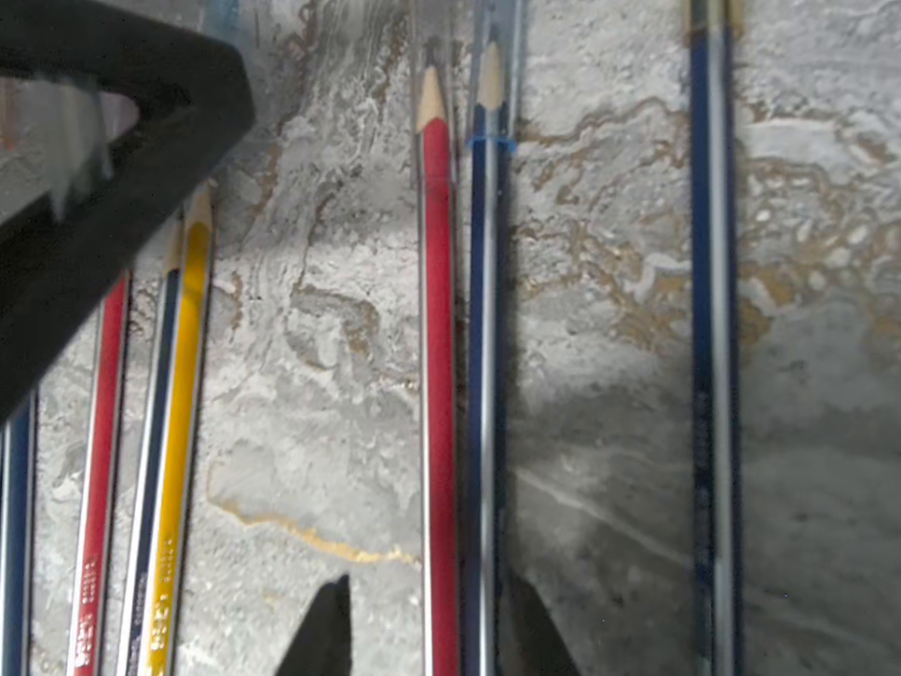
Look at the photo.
- How far the fingers are from the blue pencil at (484, 348)? Round it. Tell me briefly.
- About 2 inches.
